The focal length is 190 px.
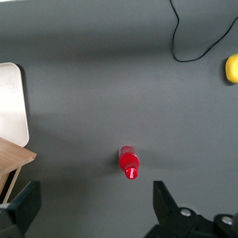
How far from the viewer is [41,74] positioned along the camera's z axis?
0.58 m

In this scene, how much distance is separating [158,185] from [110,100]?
0.47 metres

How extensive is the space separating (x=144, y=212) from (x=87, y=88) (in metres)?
0.43

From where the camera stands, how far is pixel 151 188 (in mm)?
614

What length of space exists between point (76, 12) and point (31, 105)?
316 millimetres

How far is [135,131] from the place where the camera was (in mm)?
600

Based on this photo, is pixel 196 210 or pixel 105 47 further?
pixel 196 210

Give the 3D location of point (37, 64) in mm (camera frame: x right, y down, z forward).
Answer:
(-253, -169, 576)

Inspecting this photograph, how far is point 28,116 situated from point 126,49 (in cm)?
37.2

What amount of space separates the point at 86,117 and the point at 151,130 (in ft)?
0.69

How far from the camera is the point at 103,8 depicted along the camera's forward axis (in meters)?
0.57

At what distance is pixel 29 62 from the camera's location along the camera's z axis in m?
0.57

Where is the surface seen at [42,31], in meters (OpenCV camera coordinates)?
(-0.236, -0.268, 0.570)

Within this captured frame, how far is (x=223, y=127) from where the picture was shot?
1.995ft

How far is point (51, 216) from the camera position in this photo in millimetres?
610

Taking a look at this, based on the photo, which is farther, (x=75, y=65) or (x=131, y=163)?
(x=75, y=65)

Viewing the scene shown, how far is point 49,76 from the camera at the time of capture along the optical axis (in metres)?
0.58

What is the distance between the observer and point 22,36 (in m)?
0.57

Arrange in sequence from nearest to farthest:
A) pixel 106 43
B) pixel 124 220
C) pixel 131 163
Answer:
1. pixel 131 163
2. pixel 106 43
3. pixel 124 220

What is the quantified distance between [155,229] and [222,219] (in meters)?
0.04

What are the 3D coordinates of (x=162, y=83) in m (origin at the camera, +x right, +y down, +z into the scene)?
(0.132, -0.109, 0.593)

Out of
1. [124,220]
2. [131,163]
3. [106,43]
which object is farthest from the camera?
[124,220]

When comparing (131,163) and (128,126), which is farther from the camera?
(128,126)
